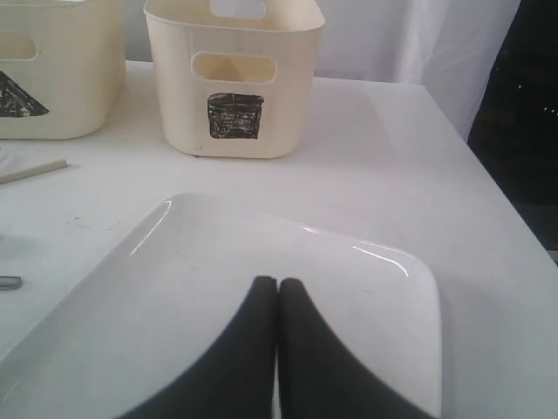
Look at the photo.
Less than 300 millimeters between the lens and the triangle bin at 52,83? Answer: no
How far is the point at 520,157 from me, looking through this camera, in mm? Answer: approx. 1114 millimeters
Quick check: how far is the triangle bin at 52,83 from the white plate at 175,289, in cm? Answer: approx. 26.8 centimeters
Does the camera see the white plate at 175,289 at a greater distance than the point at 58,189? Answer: no
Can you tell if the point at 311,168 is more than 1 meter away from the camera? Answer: no
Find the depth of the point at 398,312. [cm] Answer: approx. 32.2 centimeters
